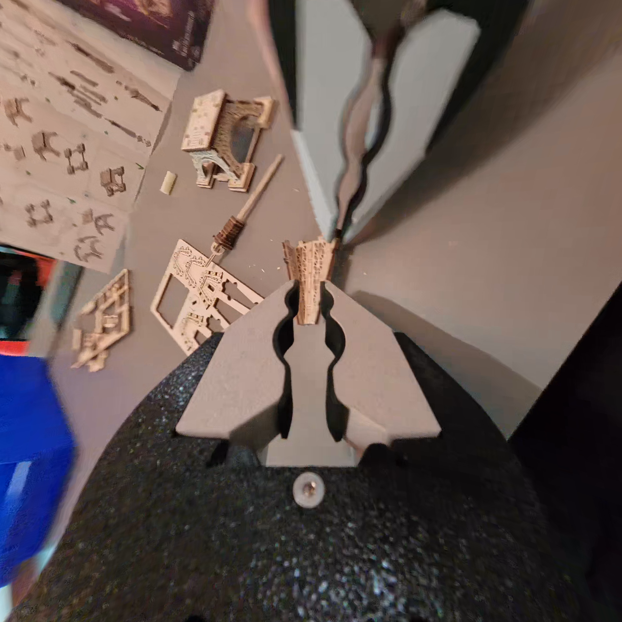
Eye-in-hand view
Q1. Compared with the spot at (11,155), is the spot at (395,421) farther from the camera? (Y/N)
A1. N.

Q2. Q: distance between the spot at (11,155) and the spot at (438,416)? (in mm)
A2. 488 millimeters.

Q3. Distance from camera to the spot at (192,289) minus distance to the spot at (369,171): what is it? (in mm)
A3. 134 millimeters.

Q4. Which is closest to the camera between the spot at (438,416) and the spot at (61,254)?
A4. The spot at (438,416).

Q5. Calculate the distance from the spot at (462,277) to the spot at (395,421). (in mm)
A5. 100 millimeters.

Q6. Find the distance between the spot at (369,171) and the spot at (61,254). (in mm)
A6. 392 millimeters.

